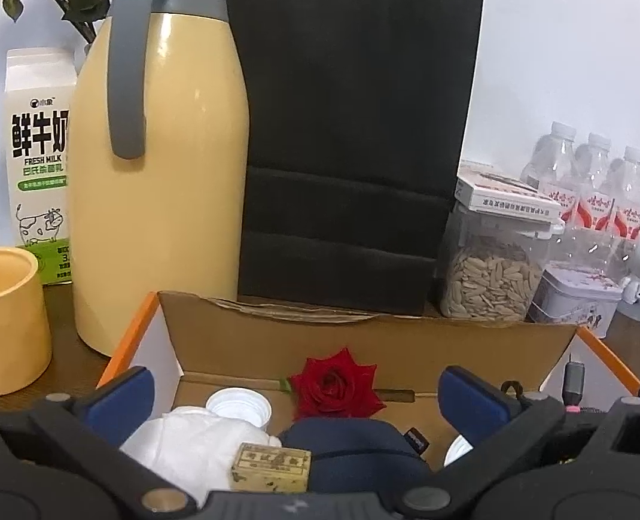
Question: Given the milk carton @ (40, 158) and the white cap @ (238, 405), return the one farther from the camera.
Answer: The milk carton

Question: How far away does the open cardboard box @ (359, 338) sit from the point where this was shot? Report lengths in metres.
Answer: Approx. 0.299 metres

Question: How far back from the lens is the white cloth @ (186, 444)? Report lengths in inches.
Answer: Approx. 7.1 inches

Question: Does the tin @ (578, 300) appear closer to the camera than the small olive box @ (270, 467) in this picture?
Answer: No

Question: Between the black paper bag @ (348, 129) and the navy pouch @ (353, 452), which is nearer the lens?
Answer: The navy pouch

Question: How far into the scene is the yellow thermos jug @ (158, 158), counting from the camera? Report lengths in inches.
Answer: Approx. 10.2 inches

